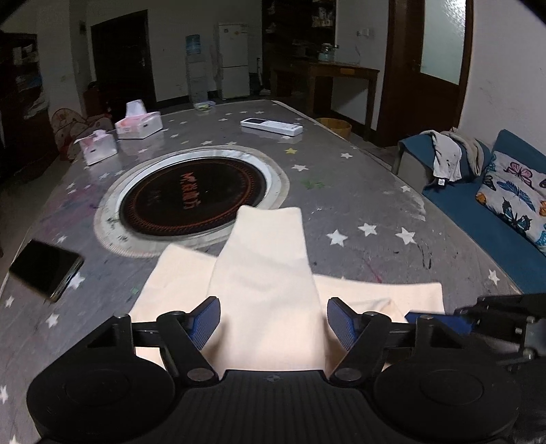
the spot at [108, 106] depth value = 126.9 in
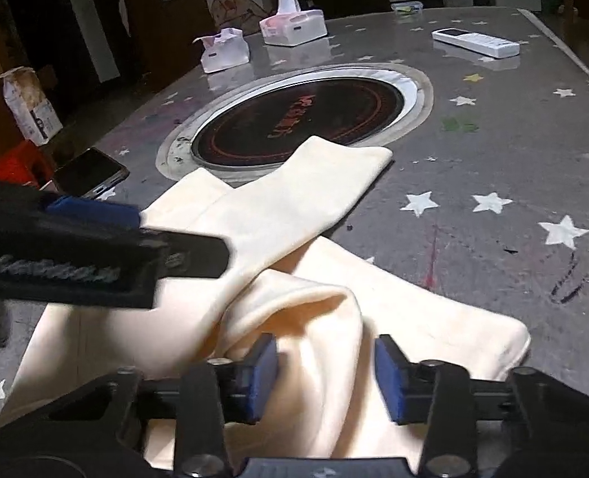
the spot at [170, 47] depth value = 136.2 in
